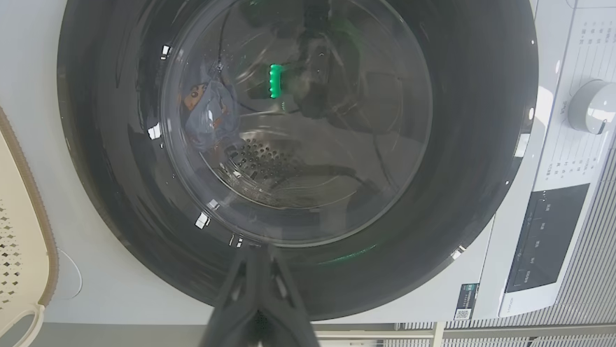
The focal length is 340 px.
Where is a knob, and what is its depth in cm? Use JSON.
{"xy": [599, 103], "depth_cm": 37.1}
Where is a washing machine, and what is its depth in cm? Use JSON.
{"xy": [294, 99], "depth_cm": 39.9}
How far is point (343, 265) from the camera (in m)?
0.425
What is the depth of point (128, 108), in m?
0.363
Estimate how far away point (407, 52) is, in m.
0.346
